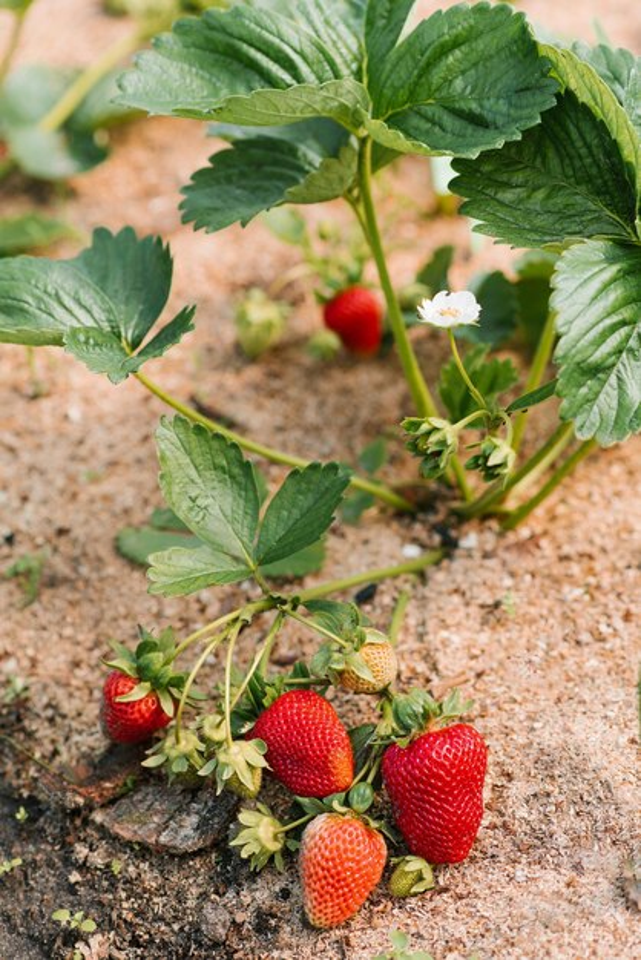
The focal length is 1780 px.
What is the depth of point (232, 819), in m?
0.527
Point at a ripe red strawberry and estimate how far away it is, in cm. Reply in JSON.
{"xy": [437, 792], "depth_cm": 49.0}
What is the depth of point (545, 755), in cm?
52.5
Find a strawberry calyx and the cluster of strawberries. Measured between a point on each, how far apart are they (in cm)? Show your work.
Strawberry calyx: pixel (152, 669), depth ≈ 51.4 cm
Cluster of strawberries: pixel (336, 778), depth ≈ 50.2 cm
Difference across the image ≈ 6.1 cm
Depth difference = 51.4 - 50.2 = 1.2 cm
Distance = √(difference across the image² + depth difference²) = √(6.1² + 1.2²) = 6.2 cm
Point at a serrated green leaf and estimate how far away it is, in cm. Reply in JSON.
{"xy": [266, 180], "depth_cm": 56.3}
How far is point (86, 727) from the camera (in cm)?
56.5
